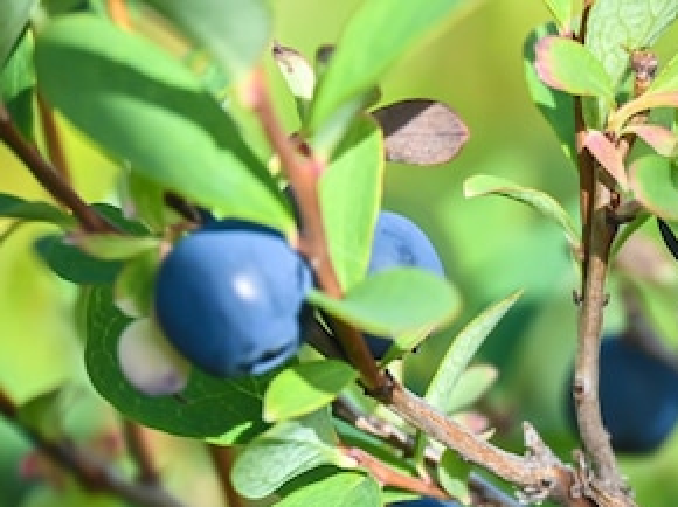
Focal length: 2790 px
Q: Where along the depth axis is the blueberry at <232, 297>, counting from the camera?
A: 151 mm
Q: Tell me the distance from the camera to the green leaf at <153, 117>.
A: 149 mm
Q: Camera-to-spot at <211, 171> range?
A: 150 mm
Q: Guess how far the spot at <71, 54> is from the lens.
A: 146 mm
